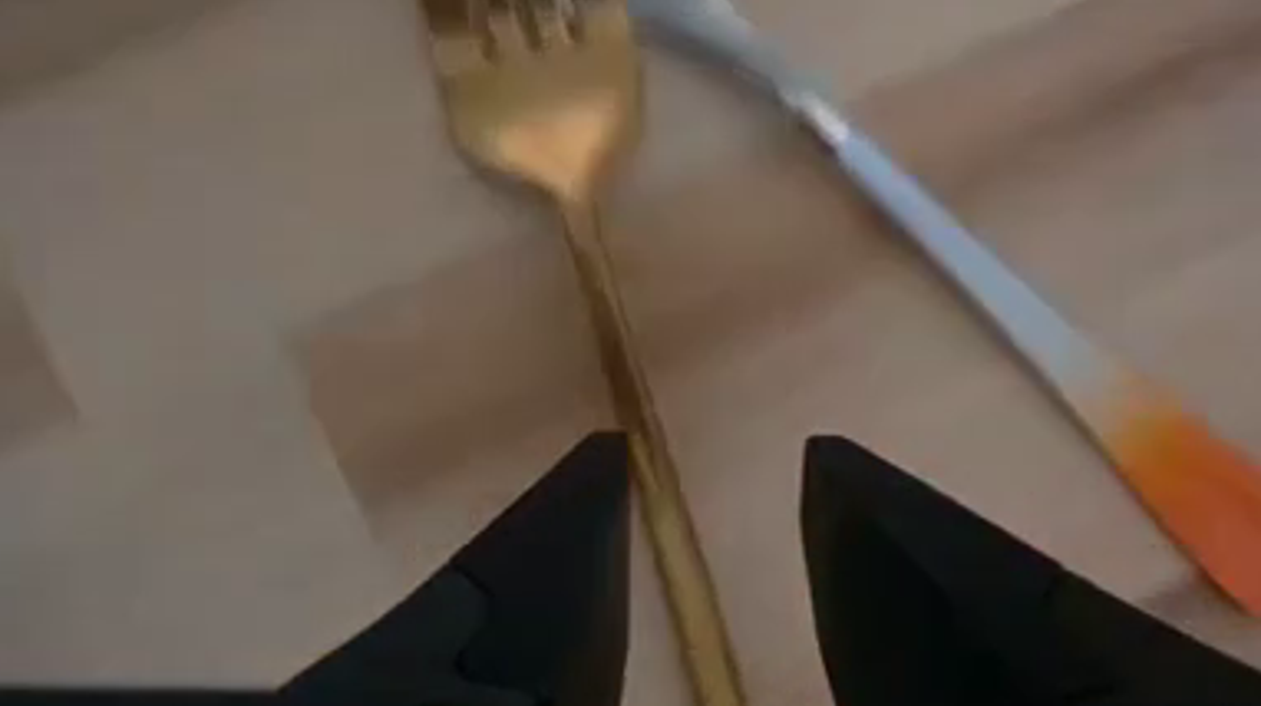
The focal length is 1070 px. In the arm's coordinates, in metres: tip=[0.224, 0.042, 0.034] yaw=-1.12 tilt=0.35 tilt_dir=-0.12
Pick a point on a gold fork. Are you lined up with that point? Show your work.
Gold fork: at (536, 57)
Where the gripper would land: (638, 414)
Error right in the image ≈ -0.015 m
Error up in the image ≈ 0.052 m
Image right, in the arm's axes = (cos(yaw), sin(yaw)) = (cos(-1.12), sin(-1.12)) = (0.436, -0.900)
Image up, in the arm's axes = (-sin(yaw), cos(yaw)) = (0.900, 0.436)
Move = error right × image right + error up × image up = -0.015 × (0.436, -0.900) + 0.052 × (0.900, 0.436) = (0.040, 0.036) m
Goal = tip + move = (0.224, 0.042) + (0.040, 0.036) = (0.264, 0.078) m
Length of the move = √(0.040² + 0.036²) = 0.054 m
Lined up (within 0.02 m)? 0.054 ≥ 0.02, so no
